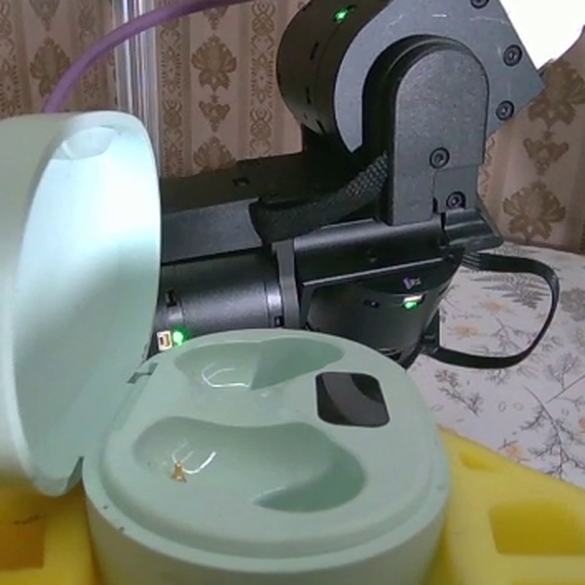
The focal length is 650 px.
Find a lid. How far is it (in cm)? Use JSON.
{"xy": [40, 290], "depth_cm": 7.5}
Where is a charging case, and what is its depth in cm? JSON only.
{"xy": [260, 468], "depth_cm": 6.7}
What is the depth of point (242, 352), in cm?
9.4
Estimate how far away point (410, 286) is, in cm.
22.4
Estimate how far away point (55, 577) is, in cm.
5.7
